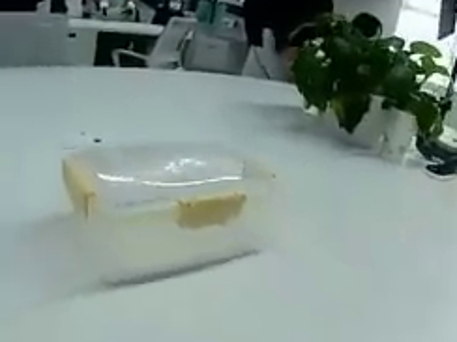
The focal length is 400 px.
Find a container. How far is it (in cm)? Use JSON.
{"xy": [167, 210], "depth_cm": 28.4}
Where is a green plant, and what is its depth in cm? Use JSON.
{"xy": [345, 70], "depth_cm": 74.6}
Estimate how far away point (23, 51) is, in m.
0.971
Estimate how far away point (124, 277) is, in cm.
30.8
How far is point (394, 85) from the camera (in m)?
0.728
